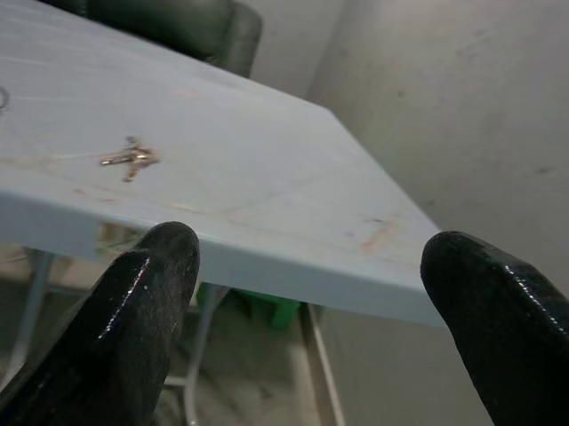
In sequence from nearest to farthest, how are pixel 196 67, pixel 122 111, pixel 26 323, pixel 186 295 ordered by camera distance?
1. pixel 186 295
2. pixel 122 111
3. pixel 26 323
4. pixel 196 67

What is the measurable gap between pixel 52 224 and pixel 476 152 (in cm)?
82.1

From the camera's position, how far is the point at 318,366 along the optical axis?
1058 mm

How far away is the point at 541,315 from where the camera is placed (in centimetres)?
6.2

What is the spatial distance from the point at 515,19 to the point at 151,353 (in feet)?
3.357

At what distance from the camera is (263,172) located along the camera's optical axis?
0.422m

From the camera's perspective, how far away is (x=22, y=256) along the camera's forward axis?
1065 mm

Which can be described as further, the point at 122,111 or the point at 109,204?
the point at 122,111

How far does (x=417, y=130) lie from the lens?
0.940 meters

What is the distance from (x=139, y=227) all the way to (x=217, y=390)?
32.32 inches

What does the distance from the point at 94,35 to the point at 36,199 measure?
0.654 m

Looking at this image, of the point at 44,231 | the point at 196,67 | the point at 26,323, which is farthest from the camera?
the point at 196,67

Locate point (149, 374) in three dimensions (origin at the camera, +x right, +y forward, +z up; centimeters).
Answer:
(-2.6, 7.0, -3.2)

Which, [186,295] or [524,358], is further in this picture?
[186,295]

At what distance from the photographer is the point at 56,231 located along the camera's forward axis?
0.246 m

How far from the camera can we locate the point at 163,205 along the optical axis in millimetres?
288

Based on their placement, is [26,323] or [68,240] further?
[26,323]

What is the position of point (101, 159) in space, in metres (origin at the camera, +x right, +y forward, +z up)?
(-0.159, 0.312, 0.046)

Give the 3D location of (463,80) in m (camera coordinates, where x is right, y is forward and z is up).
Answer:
(0.432, 0.851, 0.316)

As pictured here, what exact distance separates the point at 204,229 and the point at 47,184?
0.116 m

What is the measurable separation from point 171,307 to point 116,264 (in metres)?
0.016

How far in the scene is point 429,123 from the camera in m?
0.904

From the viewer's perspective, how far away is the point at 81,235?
0.251m
